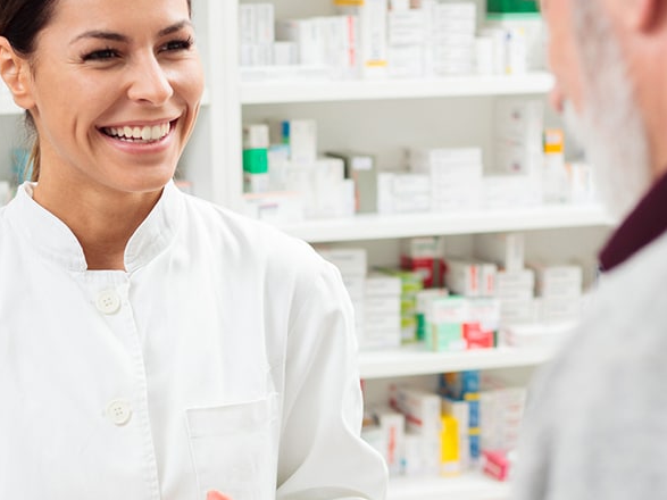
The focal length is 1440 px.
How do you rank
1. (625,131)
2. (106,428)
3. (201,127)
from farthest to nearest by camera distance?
(201,127) > (106,428) > (625,131)

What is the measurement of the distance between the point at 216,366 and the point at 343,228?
1.86 metres

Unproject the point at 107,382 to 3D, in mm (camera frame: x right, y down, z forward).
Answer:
(-256, 150, 1623)

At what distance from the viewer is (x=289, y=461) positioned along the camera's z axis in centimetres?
177

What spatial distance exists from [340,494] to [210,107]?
1.75 meters

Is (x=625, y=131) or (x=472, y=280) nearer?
(x=625, y=131)

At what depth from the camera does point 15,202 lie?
5.67 feet

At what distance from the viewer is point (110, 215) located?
5.58 feet

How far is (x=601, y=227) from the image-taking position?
4074mm

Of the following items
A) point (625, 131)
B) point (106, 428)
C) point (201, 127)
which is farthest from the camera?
point (201, 127)

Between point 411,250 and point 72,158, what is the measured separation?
2.23 metres

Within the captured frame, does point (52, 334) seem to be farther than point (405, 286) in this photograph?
No

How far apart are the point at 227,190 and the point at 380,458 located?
171 cm

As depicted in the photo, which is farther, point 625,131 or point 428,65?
point 428,65

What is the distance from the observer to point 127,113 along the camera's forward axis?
1651 mm

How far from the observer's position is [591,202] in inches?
148

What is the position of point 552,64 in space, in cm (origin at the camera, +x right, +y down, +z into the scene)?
(13, -11, 84)

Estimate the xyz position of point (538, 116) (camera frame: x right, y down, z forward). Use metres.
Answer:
(0.54, -0.35, 3.76)

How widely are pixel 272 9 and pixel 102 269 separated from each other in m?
1.93

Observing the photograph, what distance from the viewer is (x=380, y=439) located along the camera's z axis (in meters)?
3.66

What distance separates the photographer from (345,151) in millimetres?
3850

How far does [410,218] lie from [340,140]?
378 mm

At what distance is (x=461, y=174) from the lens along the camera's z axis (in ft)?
12.0
